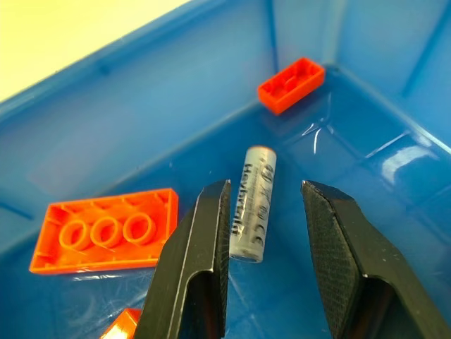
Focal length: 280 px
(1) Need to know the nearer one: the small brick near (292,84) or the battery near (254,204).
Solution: The battery is nearer.
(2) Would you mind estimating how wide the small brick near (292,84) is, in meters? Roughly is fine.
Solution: Probably around 0.02 meters.
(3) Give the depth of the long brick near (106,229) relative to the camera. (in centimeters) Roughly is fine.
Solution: Roughly 13 centimeters from the viewpoint.
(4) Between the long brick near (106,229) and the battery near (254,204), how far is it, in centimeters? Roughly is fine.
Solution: Estimated: 7 centimeters.
